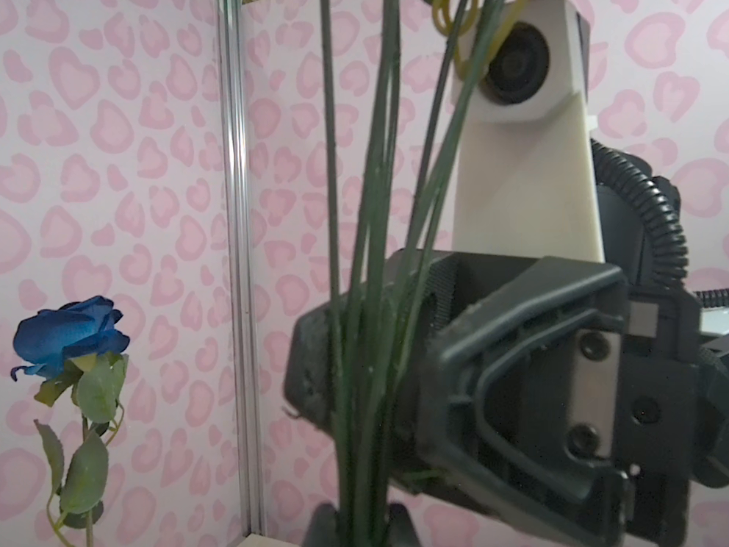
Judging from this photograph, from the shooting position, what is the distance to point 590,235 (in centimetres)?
15.3

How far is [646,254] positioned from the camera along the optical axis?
172mm

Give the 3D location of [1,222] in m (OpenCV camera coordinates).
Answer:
(-0.431, -0.058, 0.575)

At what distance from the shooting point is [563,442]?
124 mm

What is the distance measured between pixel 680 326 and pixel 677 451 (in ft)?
0.102

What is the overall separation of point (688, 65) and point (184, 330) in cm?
82.7

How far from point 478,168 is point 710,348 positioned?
0.536 feet

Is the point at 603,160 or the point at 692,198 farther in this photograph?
the point at 692,198

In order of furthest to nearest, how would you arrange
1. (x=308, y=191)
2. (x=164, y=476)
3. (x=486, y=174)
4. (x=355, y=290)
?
(x=308, y=191) > (x=164, y=476) > (x=486, y=174) > (x=355, y=290)

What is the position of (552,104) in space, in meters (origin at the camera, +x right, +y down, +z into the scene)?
(0.055, -0.047, 0.144)

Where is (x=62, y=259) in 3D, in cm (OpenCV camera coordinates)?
(-39.8, -1.9, 64.2)

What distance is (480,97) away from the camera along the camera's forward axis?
152 mm

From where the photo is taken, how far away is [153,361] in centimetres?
77.0

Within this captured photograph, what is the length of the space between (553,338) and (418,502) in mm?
812

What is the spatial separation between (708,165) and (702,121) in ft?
0.180

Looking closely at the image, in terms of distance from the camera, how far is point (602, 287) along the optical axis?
0.125 metres

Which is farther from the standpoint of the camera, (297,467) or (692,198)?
(297,467)

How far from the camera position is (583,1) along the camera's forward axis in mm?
694

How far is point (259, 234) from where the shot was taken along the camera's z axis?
0.940 m

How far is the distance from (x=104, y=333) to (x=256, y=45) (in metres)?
0.733

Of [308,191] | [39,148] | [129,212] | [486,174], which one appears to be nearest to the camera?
[486,174]

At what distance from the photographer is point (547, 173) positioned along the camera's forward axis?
0.154 meters

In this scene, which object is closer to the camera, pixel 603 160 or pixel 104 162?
pixel 603 160
